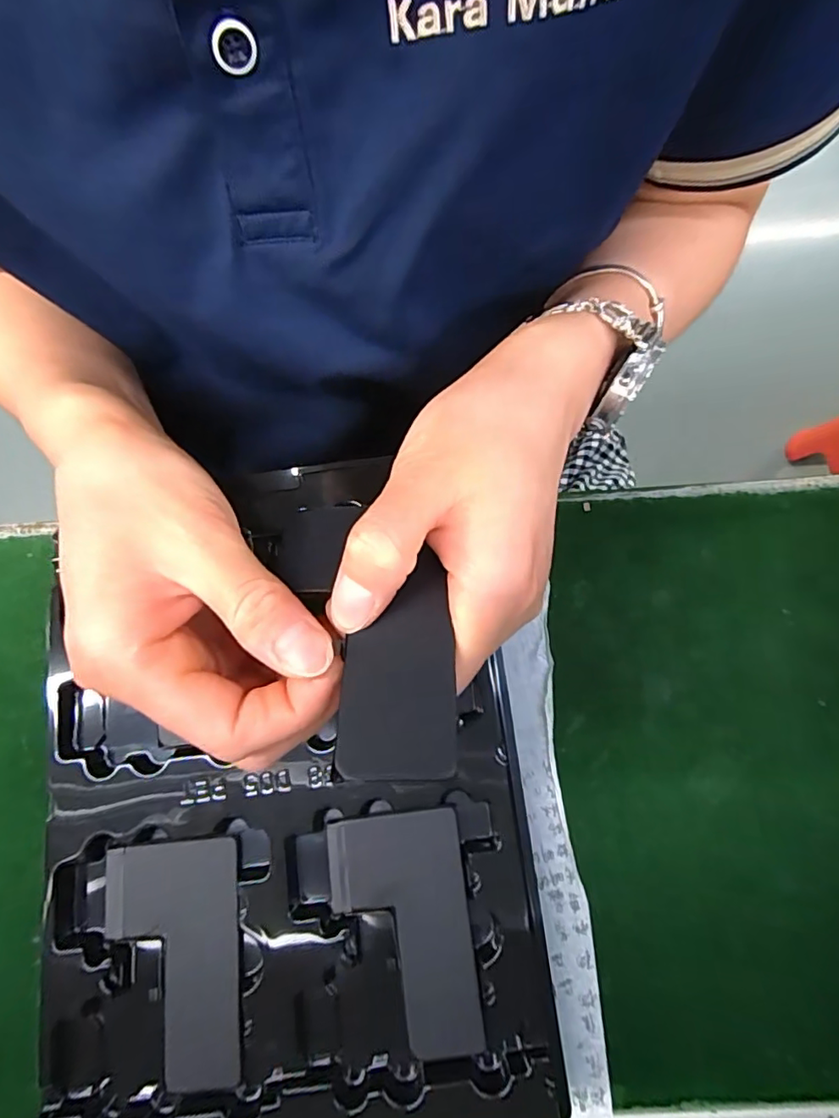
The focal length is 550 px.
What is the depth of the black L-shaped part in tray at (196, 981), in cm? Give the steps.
Endpoints: (170, 841), (174, 1094)
Actual span ≈ 10.9 cm
Span in pixels = √((174 − 170)² + (1094 − 841)²) = 253 px
Depth = focal length × actual span ÷ span in pixels = 550 × 10.9 ÷ 253 = 23.7 cm
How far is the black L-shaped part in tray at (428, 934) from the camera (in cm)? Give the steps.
Endpoints: (390, 814), (423, 1061)
Actual span ≈ 10.8 cm
Span in pixels = √((423 − 390)² + (1061 − 814)²) = 249 px
Depth = focal length × actual span ÷ span in pixels = 550 × 10.8 ÷ 249 = 23.9 cm
